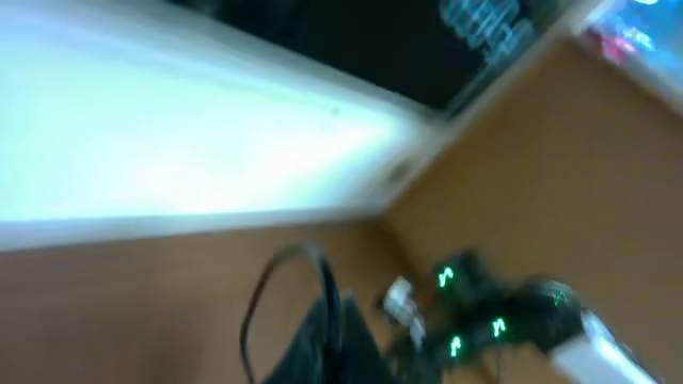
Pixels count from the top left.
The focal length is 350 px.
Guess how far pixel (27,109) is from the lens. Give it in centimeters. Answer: 39.6cm
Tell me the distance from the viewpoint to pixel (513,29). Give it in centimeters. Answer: 89.3cm
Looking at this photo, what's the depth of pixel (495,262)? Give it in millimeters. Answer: 1018mm
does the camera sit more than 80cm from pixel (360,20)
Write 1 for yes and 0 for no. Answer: 0
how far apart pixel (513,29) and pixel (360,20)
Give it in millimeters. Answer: 506mm
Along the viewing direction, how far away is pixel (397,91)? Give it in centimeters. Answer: 85.0cm
